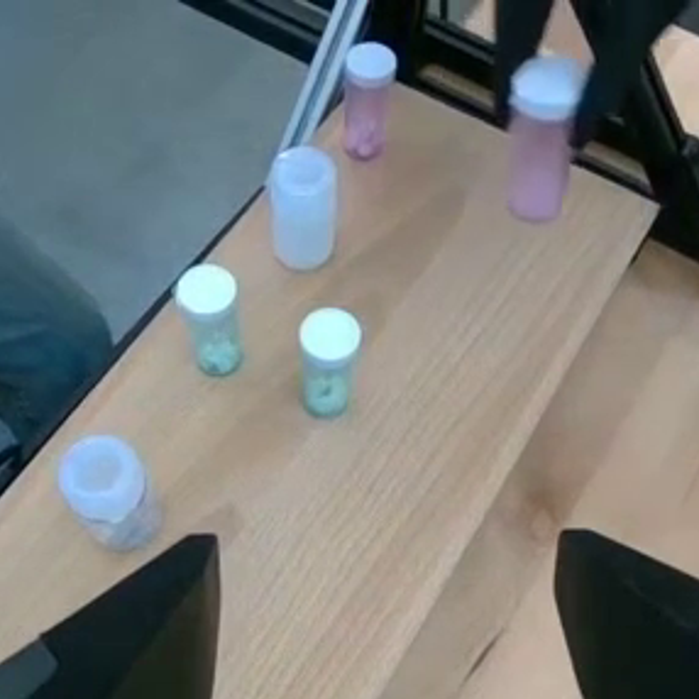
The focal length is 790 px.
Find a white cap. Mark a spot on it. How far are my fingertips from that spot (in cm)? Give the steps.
Where the fingertips would meet: pixel (410, 570), depth ≈ 10.9 cm
White cap: pixel (101, 480), depth ≈ 30.8 cm
Forward = object depth - fingertip depth = 30.8 - 10.9 = 19.9 cm
Right of the fingertips ≈ -10.2 cm
Down from the fingertips ≈ -0.2 cm
Straight-line distance = √(forward² + right² + down²) = √(19.9² + (-10.2)² + (-0.2)²) = 22.4 cm
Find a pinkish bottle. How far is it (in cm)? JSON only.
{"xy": [548, 81], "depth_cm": 27.6}
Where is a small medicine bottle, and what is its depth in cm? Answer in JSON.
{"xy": [206, 289], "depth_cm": 34.6}
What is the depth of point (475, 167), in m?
0.46
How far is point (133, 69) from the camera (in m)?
1.70
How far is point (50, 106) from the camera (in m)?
1.65
